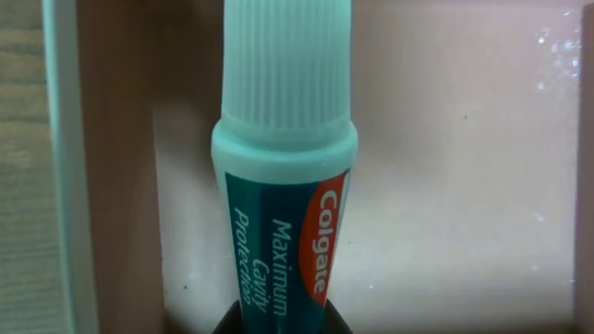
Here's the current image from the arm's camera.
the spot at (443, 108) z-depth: 18 centimeters
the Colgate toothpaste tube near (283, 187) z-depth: 6 centimeters
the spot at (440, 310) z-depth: 19 centimeters
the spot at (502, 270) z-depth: 19 centimeters
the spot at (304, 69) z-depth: 6 centimeters
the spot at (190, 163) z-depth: 16 centimeters
